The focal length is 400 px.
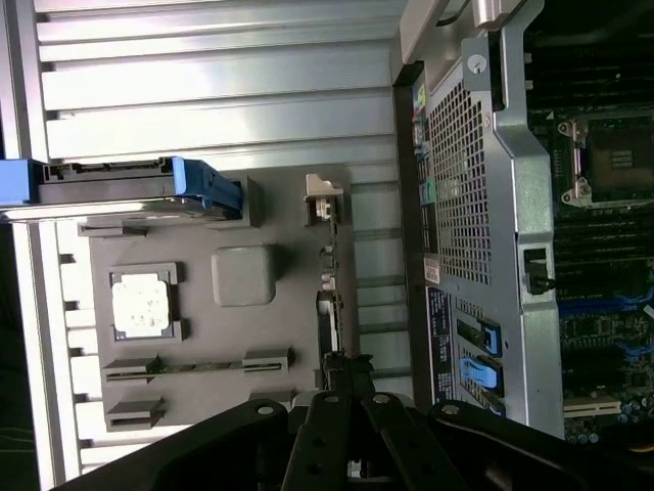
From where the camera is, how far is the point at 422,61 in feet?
0.912

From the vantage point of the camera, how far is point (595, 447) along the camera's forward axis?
32.6 cm

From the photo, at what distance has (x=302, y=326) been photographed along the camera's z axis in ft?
1.102

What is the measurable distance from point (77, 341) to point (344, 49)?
333 millimetres

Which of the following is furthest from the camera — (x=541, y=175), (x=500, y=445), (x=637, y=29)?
(x=637, y=29)

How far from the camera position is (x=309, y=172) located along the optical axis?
333 millimetres

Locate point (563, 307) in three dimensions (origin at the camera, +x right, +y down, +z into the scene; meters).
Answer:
(0.193, 0.046, 0.324)

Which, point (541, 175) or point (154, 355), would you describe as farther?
point (154, 355)

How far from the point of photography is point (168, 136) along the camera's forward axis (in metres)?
0.336

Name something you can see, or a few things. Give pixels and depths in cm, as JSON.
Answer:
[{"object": "gpu", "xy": [324, 306], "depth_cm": 26.4}]

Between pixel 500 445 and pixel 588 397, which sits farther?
pixel 588 397

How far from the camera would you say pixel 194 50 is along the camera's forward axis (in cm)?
33.3

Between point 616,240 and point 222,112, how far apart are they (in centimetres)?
34.0

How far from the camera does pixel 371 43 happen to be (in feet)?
1.090

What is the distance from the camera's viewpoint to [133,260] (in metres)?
0.330

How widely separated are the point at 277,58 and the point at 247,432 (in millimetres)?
315

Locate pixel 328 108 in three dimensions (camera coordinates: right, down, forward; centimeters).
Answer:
(0.2, -11.8, 33.5)

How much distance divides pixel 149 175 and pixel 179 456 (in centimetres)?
13.7
